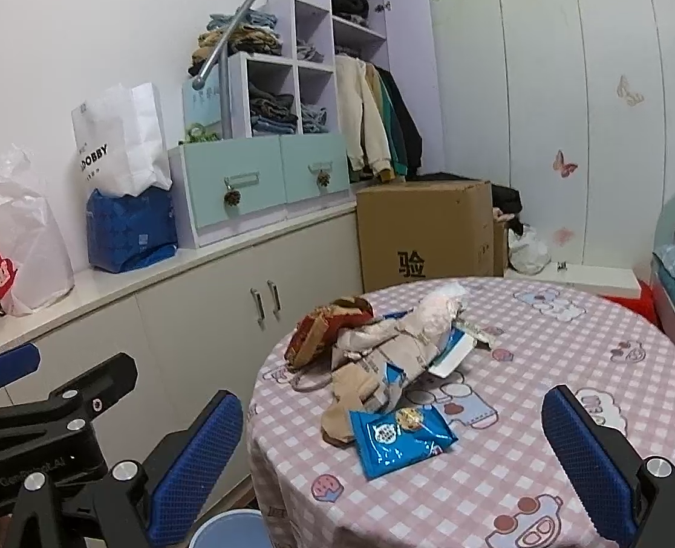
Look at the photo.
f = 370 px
Operator: Estimate the camera's range to the pink checked cloth at x=511, y=457. Answer in metres.
Robot: 0.27
Operator: Okay, the crumpled white tissue at x=440, y=303 versus the blue snack wrapper at x=400, y=439: which one's closer to the camera?
Robot: blue snack wrapper
Operator: distance camera the point at x=635, y=380
Answer in metres.
Robot: 0.31
Operator: The blue snack wrapper at x=400, y=439 from the pink checked cloth at x=511, y=457, distance? Answer in metres.
Robot: 0.10
Operator: I want to know how far the point at x=524, y=23 is from the camera. Answer in metres.
Robot: 1.37
Operator: Is the point at x=632, y=266 less than 3 m out from the lens? Write 1 for yes and 0 for no.
Robot: 1
Operator: What distance is the point at x=381, y=363 from the camera at? Answer in metres.
Robot: 0.39
